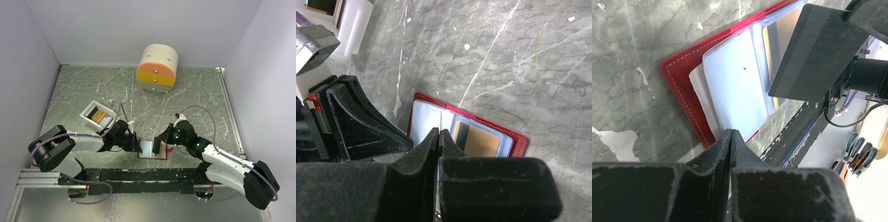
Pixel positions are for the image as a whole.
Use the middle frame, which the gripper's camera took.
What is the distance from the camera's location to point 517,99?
174 mm

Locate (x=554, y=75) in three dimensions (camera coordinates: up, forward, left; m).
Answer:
(0.029, 0.153, -0.091)

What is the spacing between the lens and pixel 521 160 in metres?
0.034

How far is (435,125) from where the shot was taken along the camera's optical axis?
9.00 inches

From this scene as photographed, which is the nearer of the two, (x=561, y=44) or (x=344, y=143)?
(x=561, y=44)

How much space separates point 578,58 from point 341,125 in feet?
0.785

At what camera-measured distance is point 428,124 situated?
234 mm

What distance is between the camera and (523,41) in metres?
0.167

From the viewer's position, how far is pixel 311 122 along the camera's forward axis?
18.9cm

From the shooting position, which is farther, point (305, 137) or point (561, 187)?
point (305, 137)

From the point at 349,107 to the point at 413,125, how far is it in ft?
0.282

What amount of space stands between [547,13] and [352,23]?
0.284 metres

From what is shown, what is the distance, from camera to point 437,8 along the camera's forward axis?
22.6 centimetres

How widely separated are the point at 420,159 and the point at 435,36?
18.9 centimetres

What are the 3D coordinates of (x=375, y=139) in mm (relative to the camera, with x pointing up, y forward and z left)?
(-38, 232, 92)

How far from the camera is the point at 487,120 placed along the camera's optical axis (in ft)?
0.640
